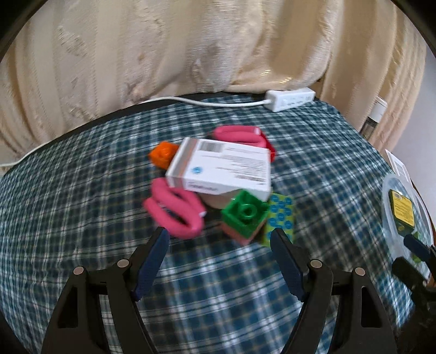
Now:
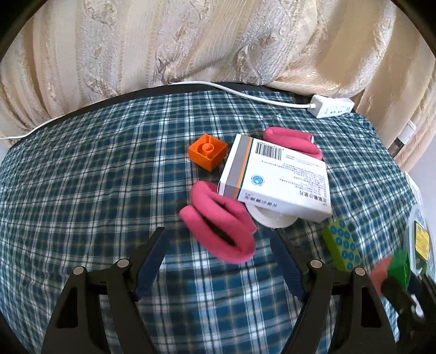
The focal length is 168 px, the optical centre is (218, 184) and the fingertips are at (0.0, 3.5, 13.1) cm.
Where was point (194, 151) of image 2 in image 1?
[155, 156]
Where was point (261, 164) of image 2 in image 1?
[202, 158]
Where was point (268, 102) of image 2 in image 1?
[224, 106]
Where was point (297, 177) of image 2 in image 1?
[234, 164]
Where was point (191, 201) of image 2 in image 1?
[152, 194]
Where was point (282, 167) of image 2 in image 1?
[220, 157]
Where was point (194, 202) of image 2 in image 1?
[153, 195]
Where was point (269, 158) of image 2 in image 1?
[210, 152]
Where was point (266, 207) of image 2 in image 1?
[210, 192]
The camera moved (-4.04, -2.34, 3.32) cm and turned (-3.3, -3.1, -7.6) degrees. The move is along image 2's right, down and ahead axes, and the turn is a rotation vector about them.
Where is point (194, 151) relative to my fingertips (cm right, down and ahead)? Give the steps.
In image 1: (155, 156)
Lens distortion: too large to triangulate
Depth ~ 17.3 cm
Right of the camera = (x - centre x) * depth / focal length = (194 - 218) * 17.3 / 168 = -2.5 cm
Down from the camera = (y - centre y) * depth / focal length = (151 - 184) * 17.3 / 168 = -3.4 cm
From the fingertips = (right, down, depth) - fingertips = (-2.5, -3.4, 17.3) - (0.0, 3.5, 13.1) = (-2.5, -6.9, 4.2) cm
If I closed now, would that point be between the fingertips? no
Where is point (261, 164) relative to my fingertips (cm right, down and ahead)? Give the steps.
In image 1: (202, 158)
Lens distortion: small
Corrected for the turn = (202, 158) rotated by (3.3, 3.1, 7.6) degrees = (215, 147)
Disparity in x = 215 - 261 = -46 px
Pixels from centre = 215 - 218 = -3 px
Depth = (focal length * move right - pixels from centre * move ahead) / disparity = (168 * (-4.04) - (-3) * 3.32) / (-46) = (-678.72 - (-9.96)) / (-46) = -668.76 / (-46) = 14.5 cm
Right of the camera = (x - centre x) * depth / focal length = (261 - 218) * 14.5 / 168 = 3.7 cm
Down from the camera = (y - centre y) * depth / focal length = (164 - 184) * 14.5 / 168 = -1.7 cm
From the fingertips = (right, down, depth) - fingertips = (3.7, -1.7, 14.5) - (0.0, 3.5, 13.1) = (3.7, -5.2, 1.4) cm
If I closed now, would that point be between the fingertips? no
